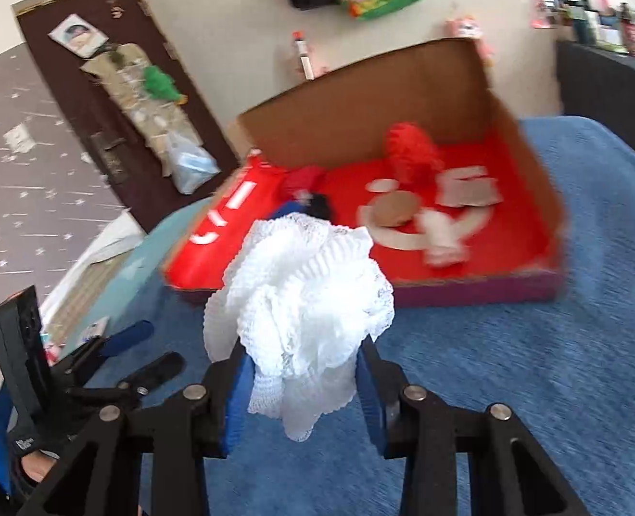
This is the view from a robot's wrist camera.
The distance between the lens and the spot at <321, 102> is 35.7 centimeters.
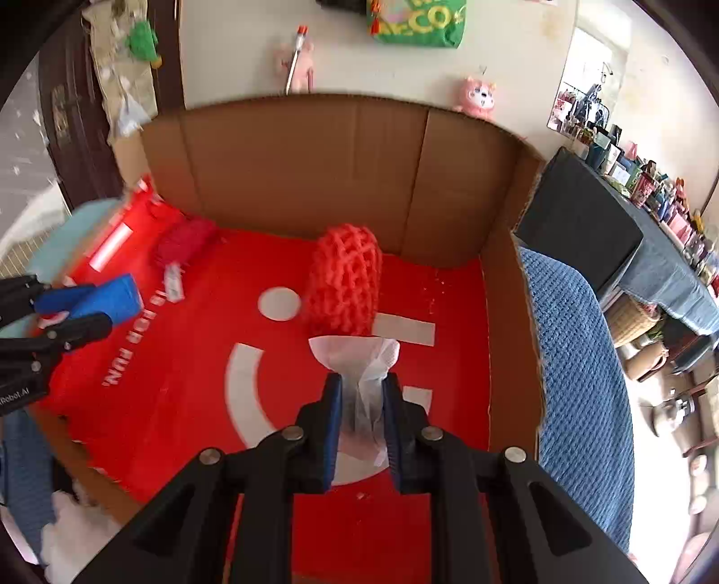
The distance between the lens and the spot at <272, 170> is 19.8 centimeters.
